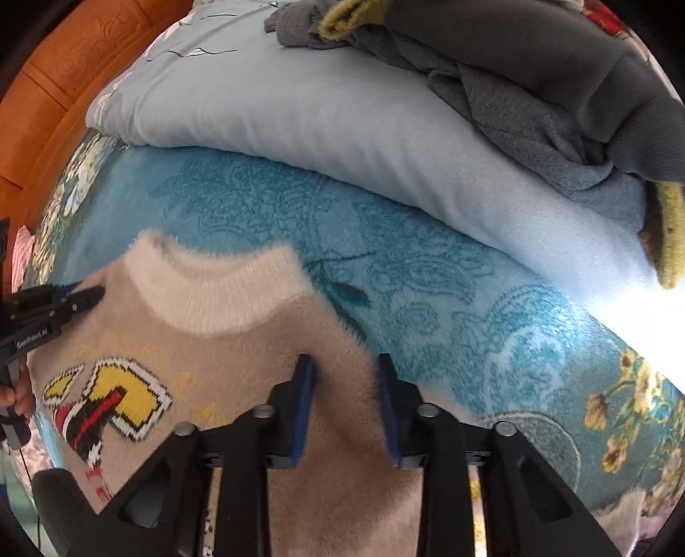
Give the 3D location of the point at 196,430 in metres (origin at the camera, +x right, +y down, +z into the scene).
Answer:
(-0.046, 0.043, 0.066)

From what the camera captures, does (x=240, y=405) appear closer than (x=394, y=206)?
Yes

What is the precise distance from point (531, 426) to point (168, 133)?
0.367 meters

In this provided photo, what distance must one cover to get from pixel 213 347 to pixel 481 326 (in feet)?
0.481

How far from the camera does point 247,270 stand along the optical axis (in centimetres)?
13.8

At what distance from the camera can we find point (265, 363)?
123 mm

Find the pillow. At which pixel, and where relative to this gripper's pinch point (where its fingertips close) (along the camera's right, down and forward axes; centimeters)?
[342, 116], offset (-0.1, -13.9, -0.4)

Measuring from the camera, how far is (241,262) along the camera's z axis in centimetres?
14.5

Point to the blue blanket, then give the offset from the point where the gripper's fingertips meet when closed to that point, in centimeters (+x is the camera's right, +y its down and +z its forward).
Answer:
[257, 202], offset (-6.2, -10.3, 4.3)

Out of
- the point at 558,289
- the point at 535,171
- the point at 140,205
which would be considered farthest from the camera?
the point at 140,205

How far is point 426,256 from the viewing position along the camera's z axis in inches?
5.60

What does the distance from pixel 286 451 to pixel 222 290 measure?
100 mm

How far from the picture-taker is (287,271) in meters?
0.135

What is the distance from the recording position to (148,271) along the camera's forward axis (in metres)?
0.148

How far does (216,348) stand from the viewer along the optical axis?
0.128m

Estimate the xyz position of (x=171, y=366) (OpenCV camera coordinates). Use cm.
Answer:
(-10.0, 4.2, 12.6)

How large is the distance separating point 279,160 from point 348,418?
160 millimetres

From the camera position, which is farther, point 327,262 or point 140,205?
point 140,205

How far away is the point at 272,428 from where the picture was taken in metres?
0.073
